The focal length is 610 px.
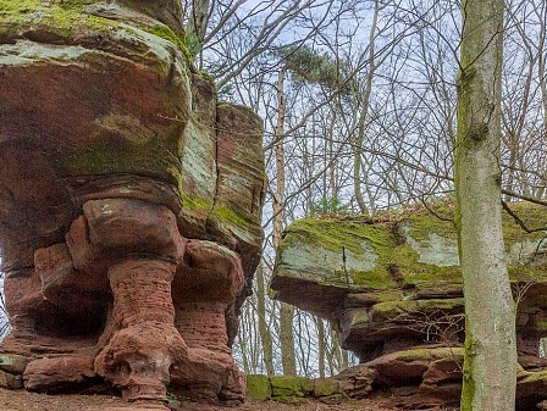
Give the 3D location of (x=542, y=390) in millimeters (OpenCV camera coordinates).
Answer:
(5224, 3599, 11360)

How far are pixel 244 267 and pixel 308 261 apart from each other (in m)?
1.96

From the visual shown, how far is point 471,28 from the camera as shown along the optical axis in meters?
8.18

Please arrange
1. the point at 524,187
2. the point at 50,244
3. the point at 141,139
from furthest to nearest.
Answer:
the point at 524,187 → the point at 50,244 → the point at 141,139

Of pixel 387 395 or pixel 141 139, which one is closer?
pixel 141 139

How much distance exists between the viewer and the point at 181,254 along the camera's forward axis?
10161mm

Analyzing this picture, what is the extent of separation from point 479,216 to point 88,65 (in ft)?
18.3

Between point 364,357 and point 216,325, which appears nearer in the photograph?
point 216,325

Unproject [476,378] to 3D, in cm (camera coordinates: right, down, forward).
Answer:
(244, 208, 707)

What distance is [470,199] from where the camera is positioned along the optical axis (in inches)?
303

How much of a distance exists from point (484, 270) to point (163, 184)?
5.08 m

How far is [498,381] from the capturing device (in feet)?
22.8

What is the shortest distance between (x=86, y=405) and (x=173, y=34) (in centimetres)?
588

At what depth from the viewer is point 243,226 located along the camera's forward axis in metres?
12.0

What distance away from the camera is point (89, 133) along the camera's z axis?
9.24 meters

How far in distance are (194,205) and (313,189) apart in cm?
1425

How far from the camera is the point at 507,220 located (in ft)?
46.2

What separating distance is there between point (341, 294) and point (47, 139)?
7624mm

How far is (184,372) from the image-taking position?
32.4 ft

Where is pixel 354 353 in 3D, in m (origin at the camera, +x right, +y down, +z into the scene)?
(2.08, 3.78, 15.22)

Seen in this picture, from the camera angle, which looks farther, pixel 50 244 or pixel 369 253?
pixel 369 253

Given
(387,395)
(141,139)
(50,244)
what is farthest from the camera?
(387,395)

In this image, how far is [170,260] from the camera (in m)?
9.93
